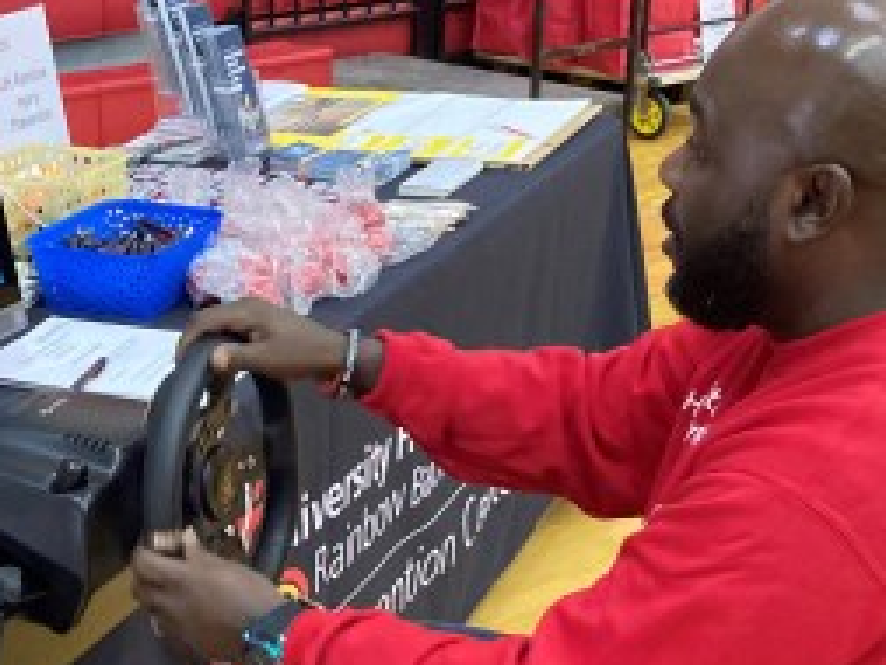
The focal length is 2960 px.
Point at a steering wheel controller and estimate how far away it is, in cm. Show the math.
Position in the image: (218, 463)
Opposite edges: (201, 341), (236, 558)
Apparent span = √((236 − 201)² + (558 − 341)²) = 220 px
Physical span ≈ 17.3 cm
Distance = focal length × physical span / apparent span = 2960 × 17.3 / 220 = 232.8 cm
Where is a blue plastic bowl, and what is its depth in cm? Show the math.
Position in the image: (117, 267)
Opposite edges: (40, 278), (218, 229)
Apparent span = √((218 − 40)² + (278 − 229)²) = 185 px
Physical span ≈ 18.9 cm
Distance = focal length × physical span / apparent span = 2960 × 18.9 / 185 = 302.4 cm
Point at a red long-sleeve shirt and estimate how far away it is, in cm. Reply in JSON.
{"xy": [751, 628], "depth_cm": 200.2}
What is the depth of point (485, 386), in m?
2.570
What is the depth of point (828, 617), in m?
1.998
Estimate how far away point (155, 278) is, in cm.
300.5
